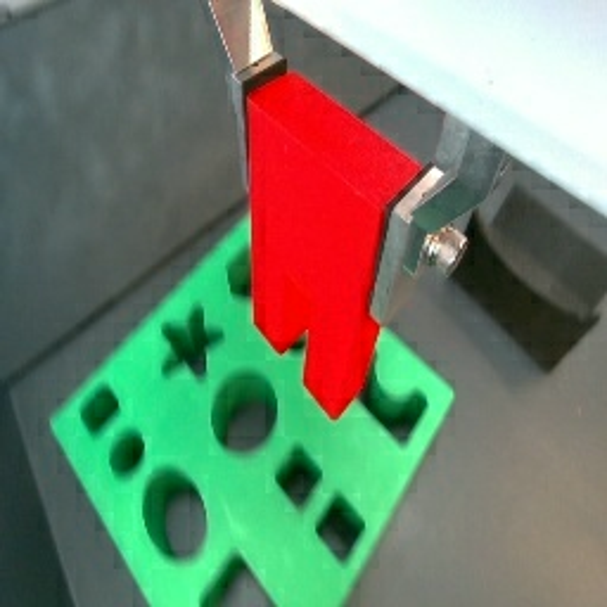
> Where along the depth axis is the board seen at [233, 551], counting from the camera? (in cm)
25 centimeters
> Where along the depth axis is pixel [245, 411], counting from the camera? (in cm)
34 centimeters
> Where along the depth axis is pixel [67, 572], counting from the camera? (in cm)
29 centimeters
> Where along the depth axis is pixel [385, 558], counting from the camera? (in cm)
29 centimeters
